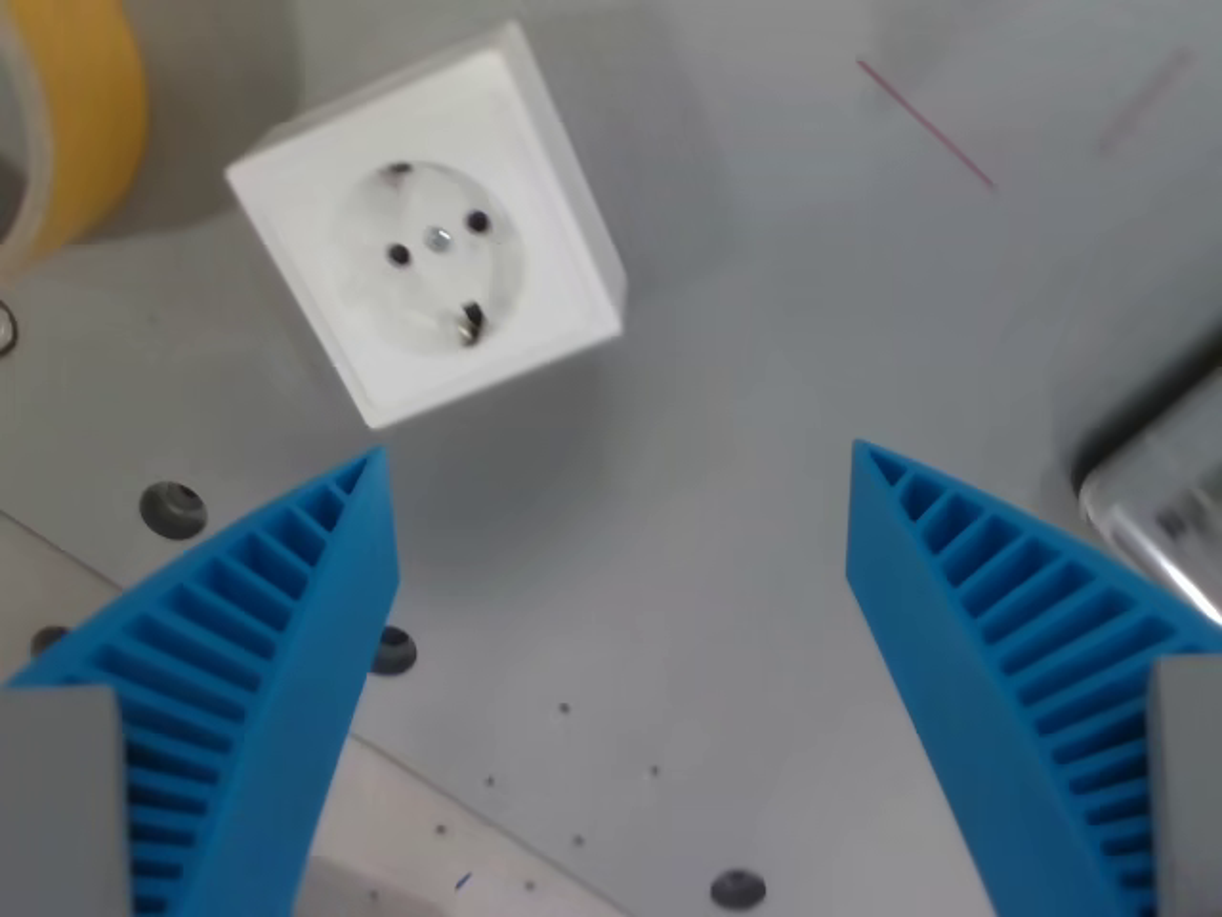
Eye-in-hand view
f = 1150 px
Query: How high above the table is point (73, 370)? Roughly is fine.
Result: 0 mm
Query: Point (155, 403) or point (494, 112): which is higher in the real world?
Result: point (494, 112)
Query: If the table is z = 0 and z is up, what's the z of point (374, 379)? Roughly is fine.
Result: 49 mm
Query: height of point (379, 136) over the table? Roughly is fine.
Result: 46 mm
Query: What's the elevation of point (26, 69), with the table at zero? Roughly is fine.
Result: 53 mm
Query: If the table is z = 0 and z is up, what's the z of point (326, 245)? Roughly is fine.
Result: 48 mm
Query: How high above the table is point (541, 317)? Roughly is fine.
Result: 49 mm
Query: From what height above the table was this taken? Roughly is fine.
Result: 281 mm
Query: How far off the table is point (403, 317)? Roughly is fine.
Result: 42 mm
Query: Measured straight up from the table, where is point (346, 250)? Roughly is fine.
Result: 44 mm
